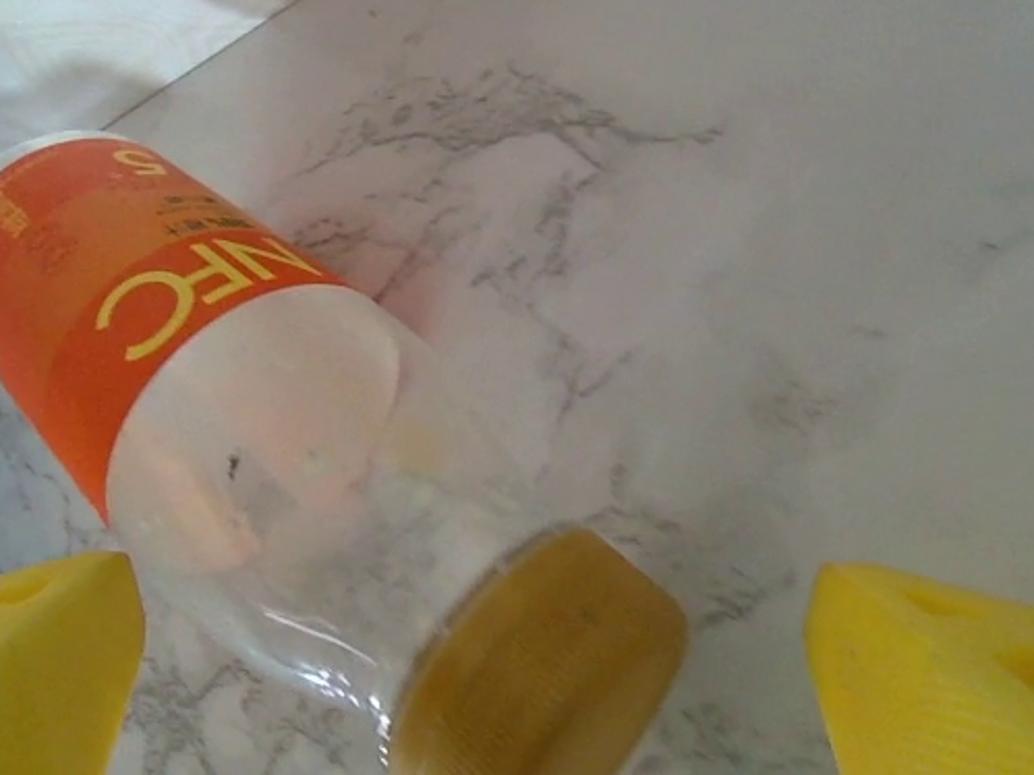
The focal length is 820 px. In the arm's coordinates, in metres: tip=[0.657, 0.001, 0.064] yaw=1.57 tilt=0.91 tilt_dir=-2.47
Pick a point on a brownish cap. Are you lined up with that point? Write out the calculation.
Brownish cap: pixel (543, 662)
Spot straight below the gripper: (485, 597)
Error right in the picture: about 0.007 m
Error up in the picture: about -0.006 m
Picture right, in the arm's axes = (cos(yaw), sin(yaw)) = (cos(1.57), sin(1.57)) = (0.001, 1.000)
Picture up, in the arm's axes = (-sin(yaw), cos(yaw)) = (-1.000, 0.001)
Move = error right * picture right + error up * picture up = 0.007 * (0.001, 1.000) + (-0.006) * (-1.000, 0.001) = (0.006, 0.007) m
Target = tip + move = (0.657, 0.001) + (0.006, 0.007) = (0.663, 0.008) m
Distance to move = sqrt(0.006^2 + 0.007^2) = 0.009 m
Lined up (within 0.02 m)? 0.009 < 0.02, so yes
